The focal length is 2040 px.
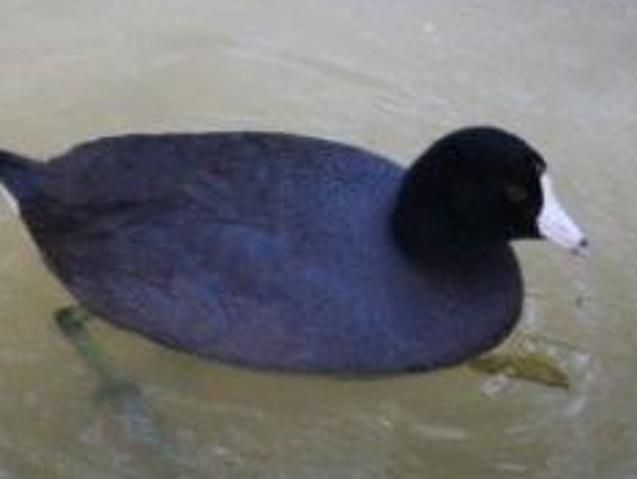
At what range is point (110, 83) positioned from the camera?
576cm

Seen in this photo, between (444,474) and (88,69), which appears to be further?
(88,69)

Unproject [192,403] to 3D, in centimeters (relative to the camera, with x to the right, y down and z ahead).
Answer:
(-30, 39, 481)

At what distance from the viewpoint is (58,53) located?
19.3 feet

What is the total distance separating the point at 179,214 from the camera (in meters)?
4.80

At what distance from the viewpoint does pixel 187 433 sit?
4.70 meters

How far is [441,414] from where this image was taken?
484 centimetres

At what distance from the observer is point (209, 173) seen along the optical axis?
484 centimetres

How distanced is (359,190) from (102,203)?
0.62 meters

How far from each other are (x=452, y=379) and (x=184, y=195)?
79cm

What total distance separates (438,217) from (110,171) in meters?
0.83

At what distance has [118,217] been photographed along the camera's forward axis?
4.88 meters

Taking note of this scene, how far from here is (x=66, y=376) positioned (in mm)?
4840

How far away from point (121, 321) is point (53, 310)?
0.26 meters

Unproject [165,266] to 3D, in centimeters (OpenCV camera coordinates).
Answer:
(-36, 6, 479)

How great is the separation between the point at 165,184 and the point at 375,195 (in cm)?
50

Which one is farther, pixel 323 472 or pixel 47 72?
pixel 47 72

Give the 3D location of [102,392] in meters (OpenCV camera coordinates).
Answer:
(-0.51, 0.36, 4.78)

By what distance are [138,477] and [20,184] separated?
91 centimetres

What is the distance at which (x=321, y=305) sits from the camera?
468cm
